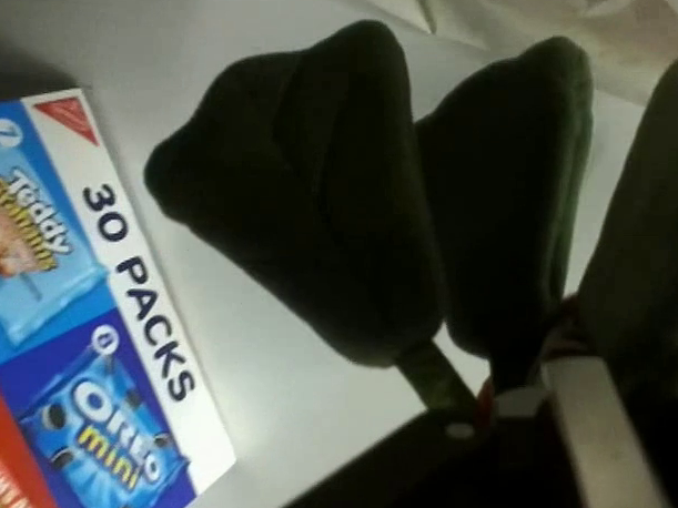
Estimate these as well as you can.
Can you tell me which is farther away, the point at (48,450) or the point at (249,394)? the point at (249,394)
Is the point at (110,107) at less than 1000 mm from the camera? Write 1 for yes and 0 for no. 1
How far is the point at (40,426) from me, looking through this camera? 423 mm
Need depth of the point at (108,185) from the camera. 494 mm
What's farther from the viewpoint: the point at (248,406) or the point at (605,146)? the point at (248,406)
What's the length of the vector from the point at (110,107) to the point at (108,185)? 45 mm
